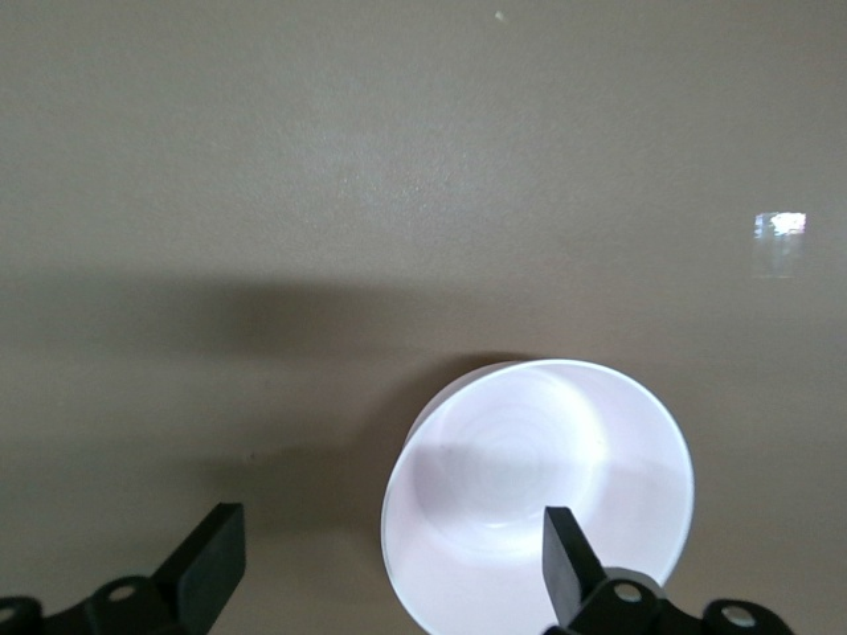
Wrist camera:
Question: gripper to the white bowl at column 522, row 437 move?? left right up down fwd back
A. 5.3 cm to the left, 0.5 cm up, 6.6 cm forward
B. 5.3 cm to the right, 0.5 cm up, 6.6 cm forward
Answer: B

